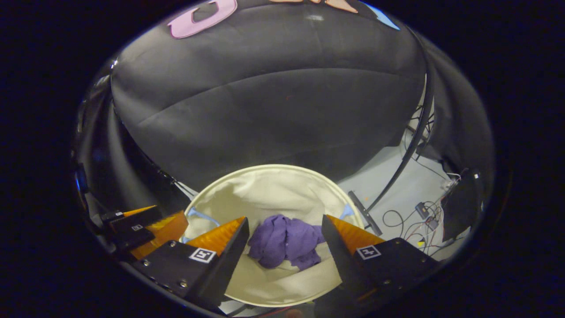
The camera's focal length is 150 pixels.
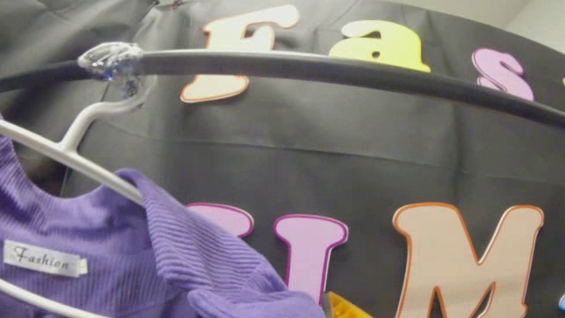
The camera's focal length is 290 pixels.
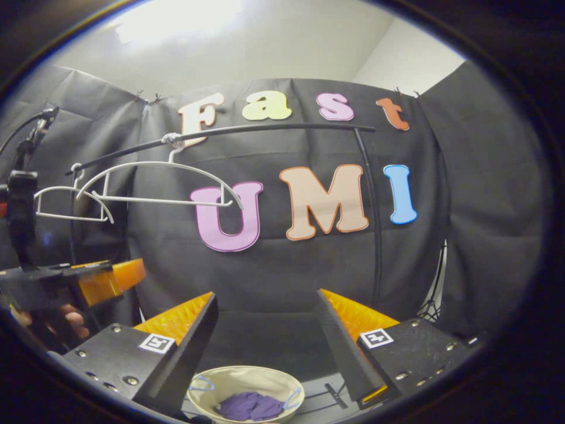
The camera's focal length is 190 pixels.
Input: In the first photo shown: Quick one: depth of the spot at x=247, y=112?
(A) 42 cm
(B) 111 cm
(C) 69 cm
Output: A
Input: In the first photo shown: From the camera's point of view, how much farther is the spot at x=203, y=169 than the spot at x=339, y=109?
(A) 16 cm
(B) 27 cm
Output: A
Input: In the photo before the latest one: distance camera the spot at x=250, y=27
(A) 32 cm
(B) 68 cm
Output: B
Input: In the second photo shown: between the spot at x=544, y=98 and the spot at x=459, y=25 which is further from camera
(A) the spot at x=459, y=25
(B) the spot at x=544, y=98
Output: A
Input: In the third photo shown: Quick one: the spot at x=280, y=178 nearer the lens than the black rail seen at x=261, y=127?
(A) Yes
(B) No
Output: B
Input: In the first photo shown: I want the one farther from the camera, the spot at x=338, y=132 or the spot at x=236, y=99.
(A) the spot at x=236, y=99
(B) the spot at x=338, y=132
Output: B
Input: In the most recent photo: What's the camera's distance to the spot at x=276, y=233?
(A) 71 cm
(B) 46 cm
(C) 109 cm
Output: A
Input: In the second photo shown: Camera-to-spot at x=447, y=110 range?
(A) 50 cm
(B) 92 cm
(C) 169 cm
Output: A
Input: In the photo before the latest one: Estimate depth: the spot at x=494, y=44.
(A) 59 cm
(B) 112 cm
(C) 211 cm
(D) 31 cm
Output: A
